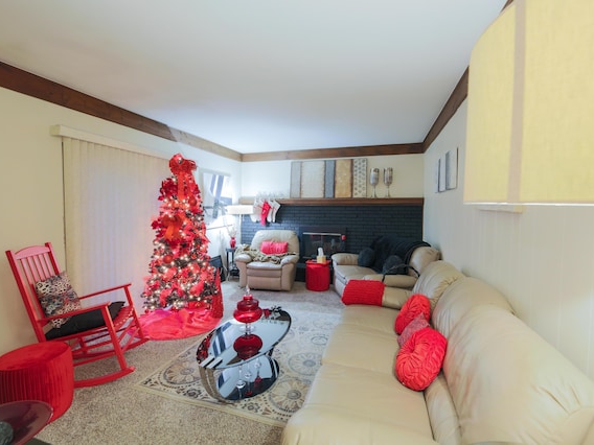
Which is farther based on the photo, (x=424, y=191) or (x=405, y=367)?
(x=424, y=191)

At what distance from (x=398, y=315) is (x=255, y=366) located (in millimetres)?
1232

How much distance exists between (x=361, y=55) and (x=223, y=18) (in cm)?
101

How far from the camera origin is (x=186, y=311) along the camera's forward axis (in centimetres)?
345

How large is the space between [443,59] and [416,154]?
120 inches

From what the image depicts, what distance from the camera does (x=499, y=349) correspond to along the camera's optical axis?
1165 mm

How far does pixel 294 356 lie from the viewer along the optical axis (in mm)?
2690

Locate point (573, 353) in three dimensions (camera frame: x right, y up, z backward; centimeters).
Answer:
(110, -52, -123)

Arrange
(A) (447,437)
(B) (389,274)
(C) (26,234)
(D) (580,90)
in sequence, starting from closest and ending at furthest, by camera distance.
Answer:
(D) (580,90), (A) (447,437), (C) (26,234), (B) (389,274)

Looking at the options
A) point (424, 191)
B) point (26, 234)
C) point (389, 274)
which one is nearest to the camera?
point (26, 234)

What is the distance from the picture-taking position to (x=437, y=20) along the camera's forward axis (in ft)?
5.91

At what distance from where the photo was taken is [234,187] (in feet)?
19.2

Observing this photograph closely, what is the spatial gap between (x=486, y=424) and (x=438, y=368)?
543mm

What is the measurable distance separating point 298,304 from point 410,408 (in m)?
2.72

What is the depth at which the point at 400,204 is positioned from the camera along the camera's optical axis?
520 centimetres

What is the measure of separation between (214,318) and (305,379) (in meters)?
1.59

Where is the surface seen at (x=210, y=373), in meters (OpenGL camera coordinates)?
(-0.67, -1.16, -2.29)

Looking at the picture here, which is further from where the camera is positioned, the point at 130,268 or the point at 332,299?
the point at 332,299

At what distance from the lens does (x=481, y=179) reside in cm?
46

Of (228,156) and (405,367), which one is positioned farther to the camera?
(228,156)

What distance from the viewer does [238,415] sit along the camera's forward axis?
1.95 metres

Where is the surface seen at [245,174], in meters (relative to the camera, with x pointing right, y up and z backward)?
(-1.06, 0.97, -6.06)

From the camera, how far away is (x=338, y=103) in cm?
319
